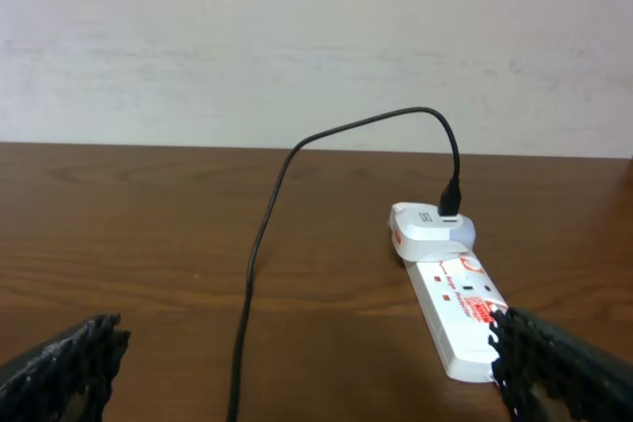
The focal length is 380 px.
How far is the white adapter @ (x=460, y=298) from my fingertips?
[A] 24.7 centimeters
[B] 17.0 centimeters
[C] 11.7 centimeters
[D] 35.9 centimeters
A
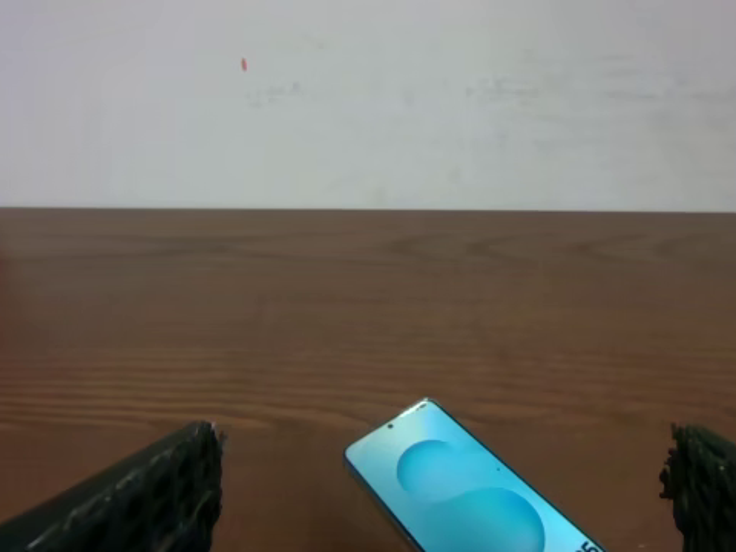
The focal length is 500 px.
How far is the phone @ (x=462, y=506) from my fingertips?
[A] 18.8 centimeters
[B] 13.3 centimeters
A
